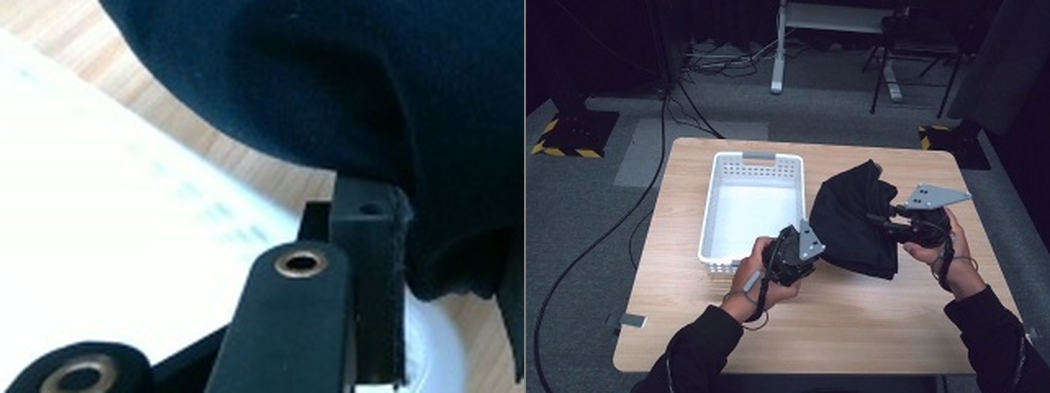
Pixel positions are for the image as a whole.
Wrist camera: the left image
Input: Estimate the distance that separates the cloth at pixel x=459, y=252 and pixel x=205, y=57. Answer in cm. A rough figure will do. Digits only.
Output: 5
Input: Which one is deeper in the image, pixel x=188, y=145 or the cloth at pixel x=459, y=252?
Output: pixel x=188, y=145
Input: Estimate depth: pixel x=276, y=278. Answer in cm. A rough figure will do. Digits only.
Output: 7
